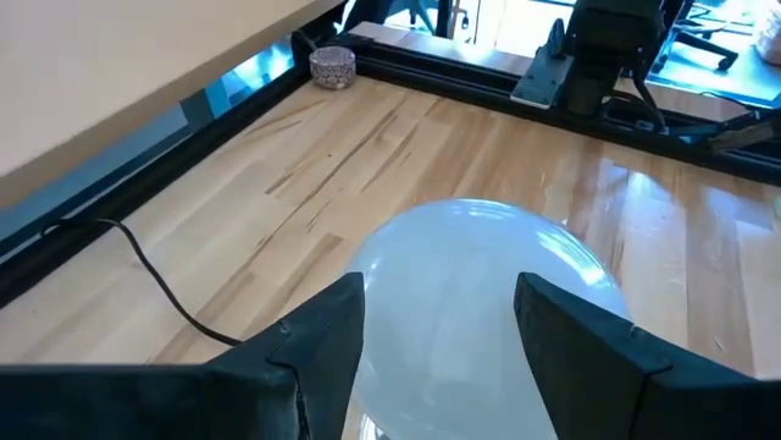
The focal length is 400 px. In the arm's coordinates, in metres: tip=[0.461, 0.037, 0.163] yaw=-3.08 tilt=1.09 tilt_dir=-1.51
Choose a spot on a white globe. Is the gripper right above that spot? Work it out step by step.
White globe: at (435, 390)
Spot straight below the gripper: (426, 328)
Error right in the picture: about 0.003 m
Error up in the picture: about -0.016 m
Picture right, in the arm's axes = (cos(yaw), sin(yaw)) = (cos(-3.08), sin(-3.08)) = (-0.998, -0.062)
Picture up, in the arm's axes = (-sin(yaw), cos(yaw)) = (0.062, -0.998)
Move = error right * picture right + error up * picture up = 0.003 * (-0.998, -0.062) + (-0.016) * (0.062, -0.998) = (-0.004, 0.016) m
Goal = tip + move = (0.461, 0.037) + (-0.004, 0.016) = (0.457, 0.053) m
Length of the move = sqrt((-0.004)^2 + 0.016^2) = 0.016 m
Lined up (within 0.02 m)? 0.016 < 0.02, so yes
